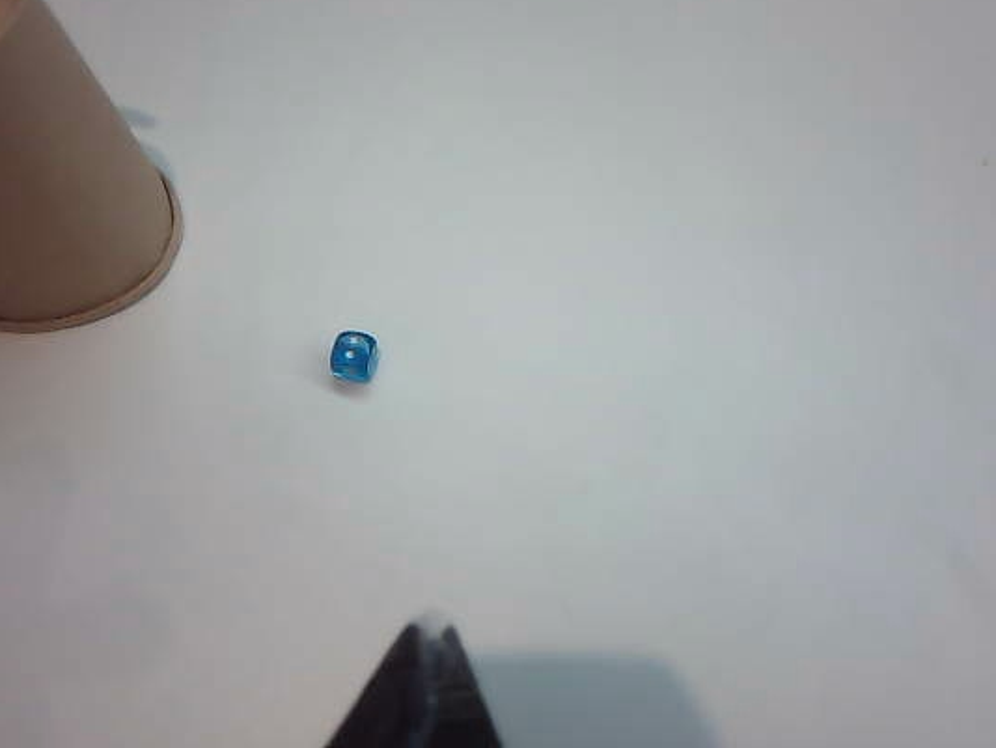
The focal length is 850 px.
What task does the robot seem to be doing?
Probably reaching to pick up the small blue die.
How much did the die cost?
The photo doesn't show what the die cost, so I can't tell.
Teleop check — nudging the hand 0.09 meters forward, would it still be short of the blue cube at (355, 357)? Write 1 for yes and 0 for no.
1
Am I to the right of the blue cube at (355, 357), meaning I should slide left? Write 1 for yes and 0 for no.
1
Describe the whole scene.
A small, see-through blue die sits on a plain white surface. Part of a brownish, cup-like object is visible at the upper left, and the dark tip of a gripper points in from the bottom edge. The rest of the surface is mostly empty, with a soft shadow near the gripper.
